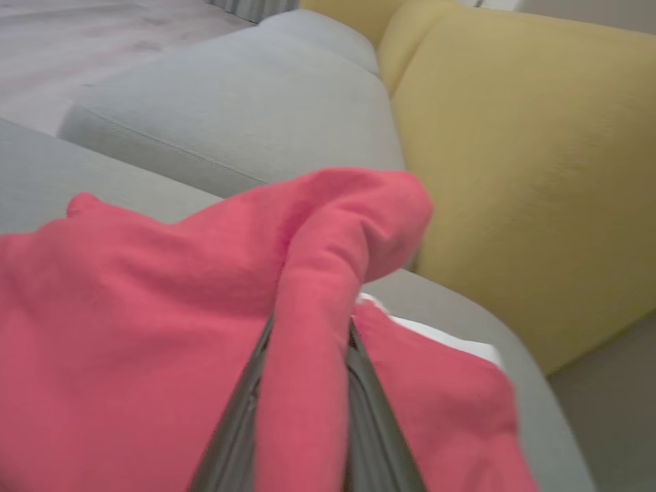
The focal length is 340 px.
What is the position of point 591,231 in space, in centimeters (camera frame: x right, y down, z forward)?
(31.5, -1.6, 41.7)

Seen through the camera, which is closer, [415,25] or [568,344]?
[568,344]

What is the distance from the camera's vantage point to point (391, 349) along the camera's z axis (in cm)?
20.5

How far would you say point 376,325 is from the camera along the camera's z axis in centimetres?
21.8

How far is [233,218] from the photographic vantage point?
0.120 meters

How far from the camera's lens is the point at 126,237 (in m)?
0.119

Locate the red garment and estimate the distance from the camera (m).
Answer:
(143, 308), 0.103 m

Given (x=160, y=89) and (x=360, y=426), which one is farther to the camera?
(x=160, y=89)

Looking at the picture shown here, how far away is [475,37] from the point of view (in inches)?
31.84

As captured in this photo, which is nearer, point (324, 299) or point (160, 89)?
point (324, 299)

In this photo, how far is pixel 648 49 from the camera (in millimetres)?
378

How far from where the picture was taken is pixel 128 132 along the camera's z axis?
435 millimetres

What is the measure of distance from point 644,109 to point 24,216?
1.846 feet

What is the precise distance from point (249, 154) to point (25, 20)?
5.519ft

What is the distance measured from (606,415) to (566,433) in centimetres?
30.3

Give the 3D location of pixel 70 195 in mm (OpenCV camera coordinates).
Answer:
(-197, -39, 245)

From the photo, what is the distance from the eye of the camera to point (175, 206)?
0.971 ft

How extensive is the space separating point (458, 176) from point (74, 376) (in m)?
0.576
